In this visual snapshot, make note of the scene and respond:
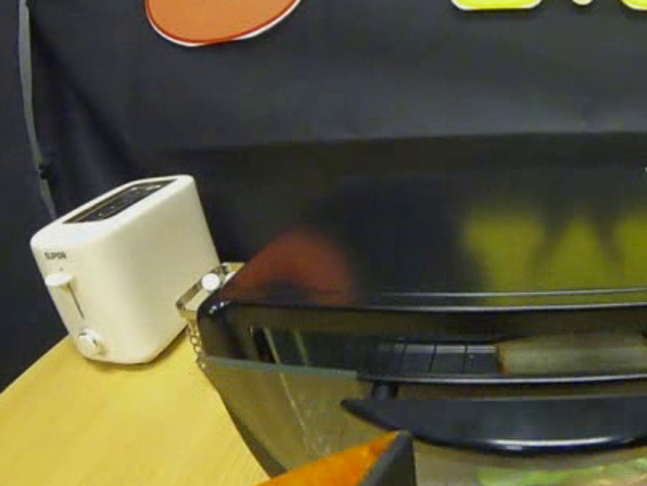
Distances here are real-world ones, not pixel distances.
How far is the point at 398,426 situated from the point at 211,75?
617 mm

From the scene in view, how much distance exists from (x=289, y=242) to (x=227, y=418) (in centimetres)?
23.8

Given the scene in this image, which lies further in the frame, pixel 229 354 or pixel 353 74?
pixel 353 74

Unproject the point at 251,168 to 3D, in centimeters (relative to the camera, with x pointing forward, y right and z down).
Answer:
(67.8, -10.1, -10.8)

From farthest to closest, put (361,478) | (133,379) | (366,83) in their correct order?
(366,83) → (133,379) → (361,478)

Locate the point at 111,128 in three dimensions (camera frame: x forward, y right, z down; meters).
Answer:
(0.741, -0.353, -0.185)

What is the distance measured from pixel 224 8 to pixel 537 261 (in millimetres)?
599

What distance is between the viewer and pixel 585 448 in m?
0.128

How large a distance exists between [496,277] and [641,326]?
6.4 centimetres

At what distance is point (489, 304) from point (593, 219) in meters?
0.106

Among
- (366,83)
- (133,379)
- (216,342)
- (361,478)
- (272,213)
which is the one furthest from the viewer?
(272,213)

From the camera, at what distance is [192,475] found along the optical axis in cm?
36.7

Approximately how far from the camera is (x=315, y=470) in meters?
0.126

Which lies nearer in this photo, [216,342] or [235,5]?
[216,342]

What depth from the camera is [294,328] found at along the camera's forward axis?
0.216m

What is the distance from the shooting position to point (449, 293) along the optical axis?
19.7 cm

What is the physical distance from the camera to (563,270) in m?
0.195

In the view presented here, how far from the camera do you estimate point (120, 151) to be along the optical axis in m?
0.749

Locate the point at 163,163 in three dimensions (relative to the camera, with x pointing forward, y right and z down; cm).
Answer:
(72.3, -24.4, -12.2)

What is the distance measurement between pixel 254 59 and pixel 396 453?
0.604 meters

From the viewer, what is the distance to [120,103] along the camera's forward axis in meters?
0.718

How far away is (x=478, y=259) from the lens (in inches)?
8.70
